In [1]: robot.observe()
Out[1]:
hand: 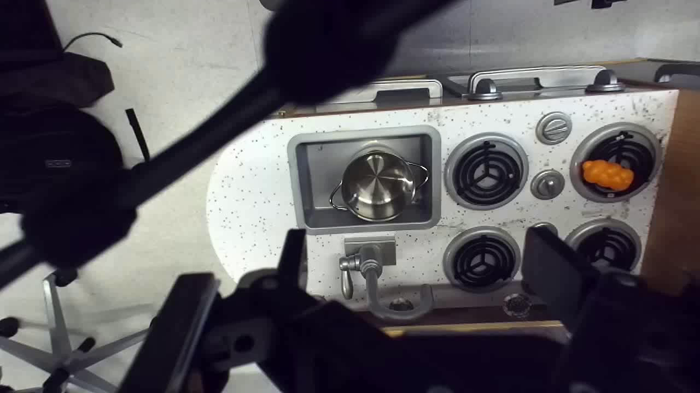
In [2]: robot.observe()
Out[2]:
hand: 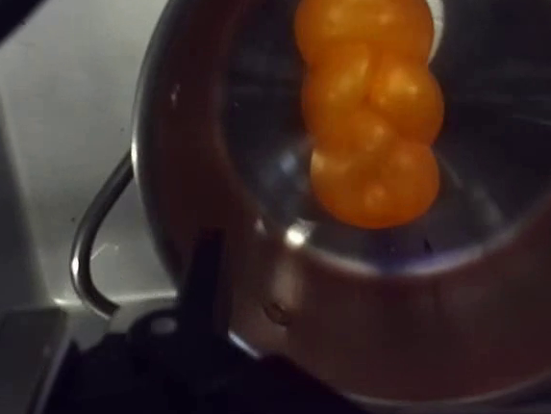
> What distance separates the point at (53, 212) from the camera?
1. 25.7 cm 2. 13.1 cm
1
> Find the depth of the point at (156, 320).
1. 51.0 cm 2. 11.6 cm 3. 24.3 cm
2
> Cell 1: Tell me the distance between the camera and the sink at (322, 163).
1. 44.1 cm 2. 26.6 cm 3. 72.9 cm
3
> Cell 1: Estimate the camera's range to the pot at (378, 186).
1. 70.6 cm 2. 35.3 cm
1
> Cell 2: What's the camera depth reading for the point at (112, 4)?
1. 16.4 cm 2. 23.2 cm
2
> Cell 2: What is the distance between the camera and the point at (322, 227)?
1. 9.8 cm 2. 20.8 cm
2
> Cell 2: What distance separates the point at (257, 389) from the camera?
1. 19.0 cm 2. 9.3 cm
2
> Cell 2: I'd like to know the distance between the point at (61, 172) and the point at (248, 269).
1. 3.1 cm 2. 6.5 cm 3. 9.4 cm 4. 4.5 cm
3
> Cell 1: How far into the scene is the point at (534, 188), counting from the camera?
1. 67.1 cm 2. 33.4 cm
1
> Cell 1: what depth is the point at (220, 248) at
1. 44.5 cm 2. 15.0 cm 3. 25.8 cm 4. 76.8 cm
4
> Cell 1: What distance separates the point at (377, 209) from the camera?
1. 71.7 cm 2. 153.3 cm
1
